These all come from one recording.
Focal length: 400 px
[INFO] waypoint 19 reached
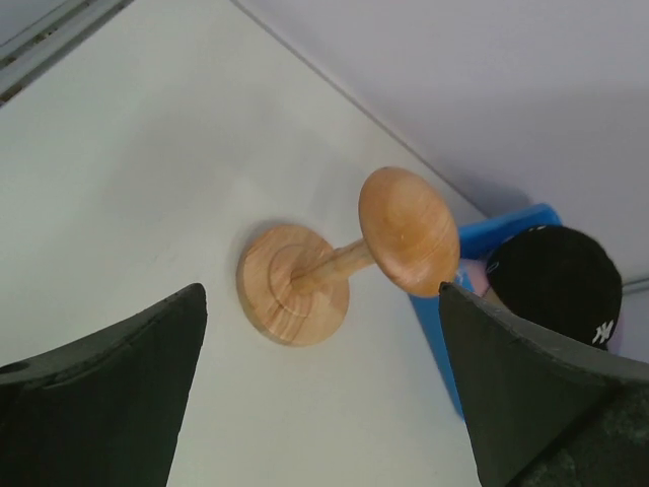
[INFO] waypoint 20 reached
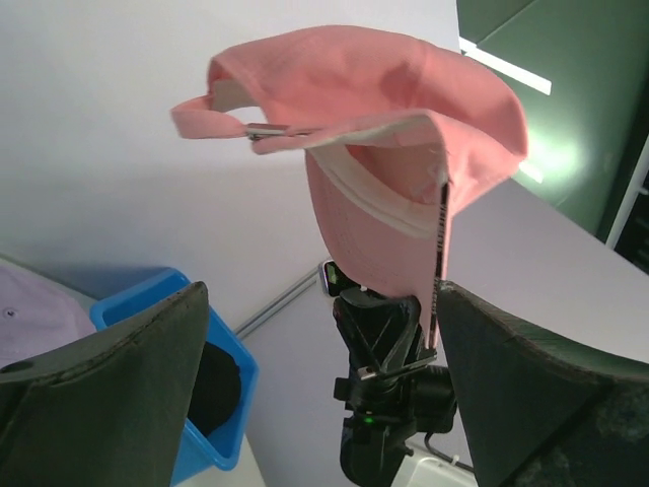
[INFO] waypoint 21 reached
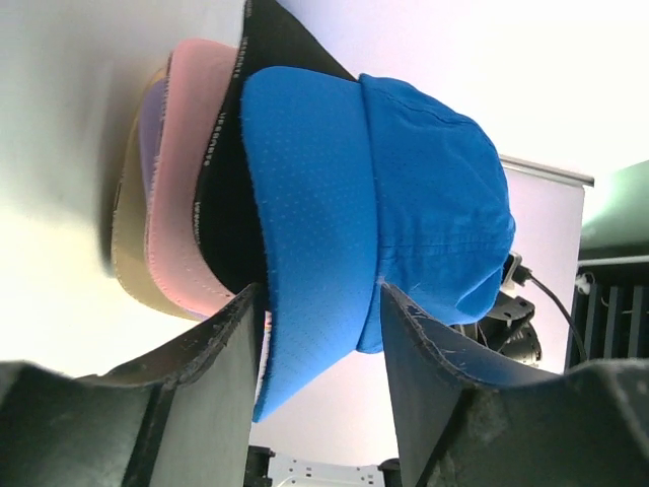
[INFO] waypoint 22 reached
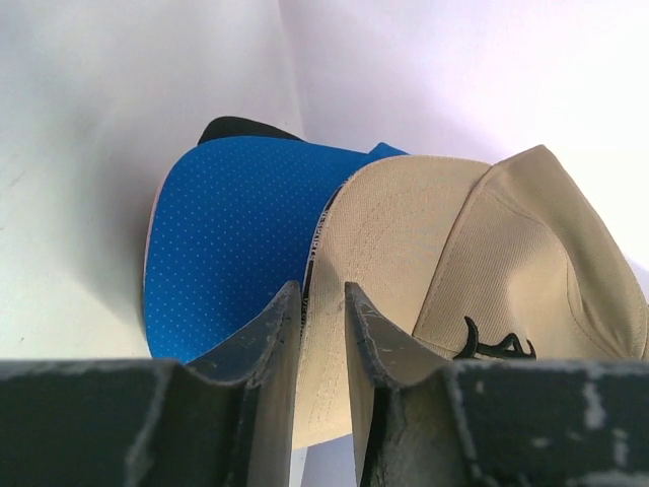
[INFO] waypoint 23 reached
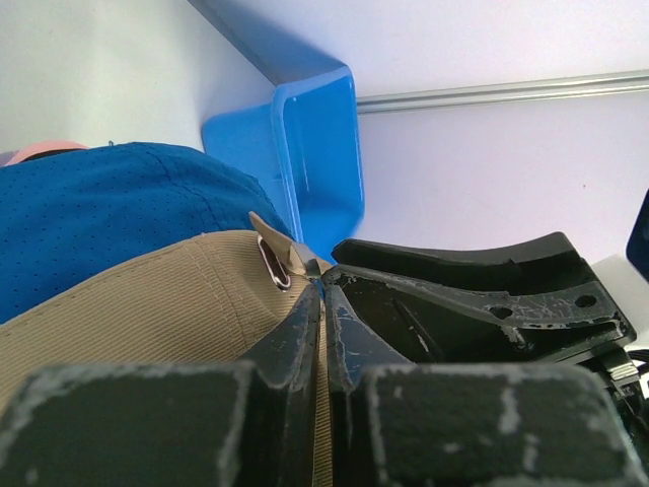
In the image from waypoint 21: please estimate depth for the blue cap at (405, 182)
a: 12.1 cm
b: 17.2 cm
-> b
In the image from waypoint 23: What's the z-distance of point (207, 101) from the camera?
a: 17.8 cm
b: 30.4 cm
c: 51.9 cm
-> c
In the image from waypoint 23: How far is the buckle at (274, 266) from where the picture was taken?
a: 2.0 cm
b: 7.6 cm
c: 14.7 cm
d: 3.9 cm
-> c
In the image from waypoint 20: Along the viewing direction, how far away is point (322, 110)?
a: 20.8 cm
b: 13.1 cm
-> a
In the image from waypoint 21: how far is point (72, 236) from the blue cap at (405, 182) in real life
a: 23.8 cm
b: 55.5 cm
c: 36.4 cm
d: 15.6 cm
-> d
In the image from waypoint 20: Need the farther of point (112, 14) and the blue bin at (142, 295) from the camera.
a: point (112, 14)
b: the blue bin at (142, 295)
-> b
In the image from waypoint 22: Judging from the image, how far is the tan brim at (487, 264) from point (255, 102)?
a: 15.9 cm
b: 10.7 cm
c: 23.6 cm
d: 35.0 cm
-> d
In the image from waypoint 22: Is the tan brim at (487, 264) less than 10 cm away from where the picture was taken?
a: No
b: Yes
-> a
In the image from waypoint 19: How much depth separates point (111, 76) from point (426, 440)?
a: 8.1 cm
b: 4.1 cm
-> a
